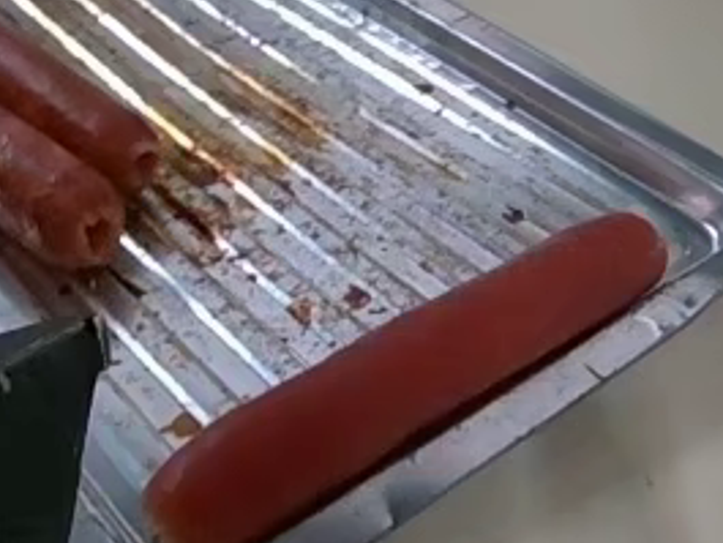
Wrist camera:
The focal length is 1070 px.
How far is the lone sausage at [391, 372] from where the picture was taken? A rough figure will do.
14 cm
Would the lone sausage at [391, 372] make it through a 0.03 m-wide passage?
yep
